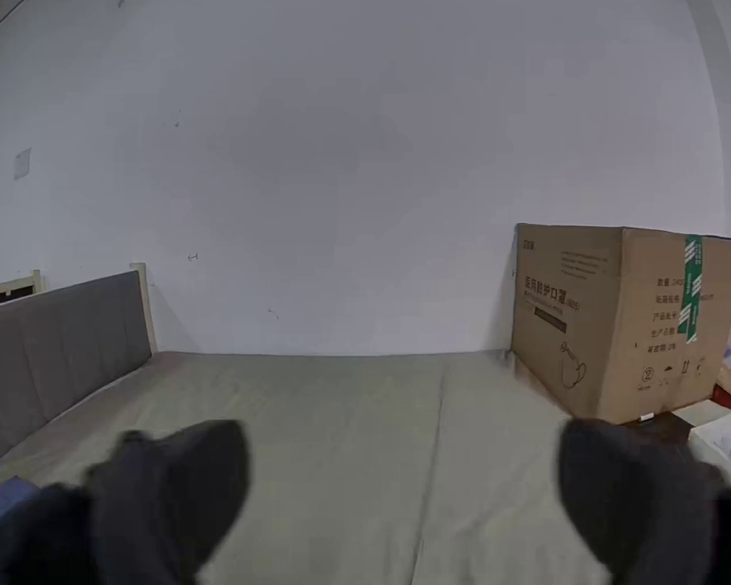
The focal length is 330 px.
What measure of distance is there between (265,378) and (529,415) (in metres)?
0.806

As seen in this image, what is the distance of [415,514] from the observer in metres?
0.476

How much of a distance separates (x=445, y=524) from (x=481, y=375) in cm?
61.6

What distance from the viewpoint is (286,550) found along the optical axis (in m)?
0.405

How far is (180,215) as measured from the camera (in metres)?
1.161

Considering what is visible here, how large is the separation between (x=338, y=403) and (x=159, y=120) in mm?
1308

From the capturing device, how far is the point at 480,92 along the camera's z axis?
1011mm

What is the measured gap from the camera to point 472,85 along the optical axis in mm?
1006

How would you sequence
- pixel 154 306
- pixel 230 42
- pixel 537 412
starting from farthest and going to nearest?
pixel 154 306
pixel 230 42
pixel 537 412

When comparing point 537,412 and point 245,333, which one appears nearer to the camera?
point 537,412

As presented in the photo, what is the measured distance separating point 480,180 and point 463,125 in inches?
8.39

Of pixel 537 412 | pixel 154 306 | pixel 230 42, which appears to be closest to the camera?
pixel 537 412

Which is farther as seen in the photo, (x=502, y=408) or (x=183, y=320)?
(x=183, y=320)

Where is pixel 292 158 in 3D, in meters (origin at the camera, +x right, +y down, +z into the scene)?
(-0.273, -0.478, 1.107)

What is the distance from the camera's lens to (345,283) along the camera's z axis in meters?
1.190

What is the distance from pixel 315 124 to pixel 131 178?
84.3cm

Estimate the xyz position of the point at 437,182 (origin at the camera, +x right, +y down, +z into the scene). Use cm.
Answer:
(25.2, -39.2, 110.2)

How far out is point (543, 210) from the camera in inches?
43.26

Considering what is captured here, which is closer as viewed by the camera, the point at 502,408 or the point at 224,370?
the point at 502,408

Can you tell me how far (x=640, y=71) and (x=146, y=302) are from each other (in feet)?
8.038

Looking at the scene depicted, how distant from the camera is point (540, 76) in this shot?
970mm

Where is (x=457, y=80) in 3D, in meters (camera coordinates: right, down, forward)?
(0.324, -0.780, 1.007)

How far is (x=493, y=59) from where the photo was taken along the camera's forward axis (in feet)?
3.187
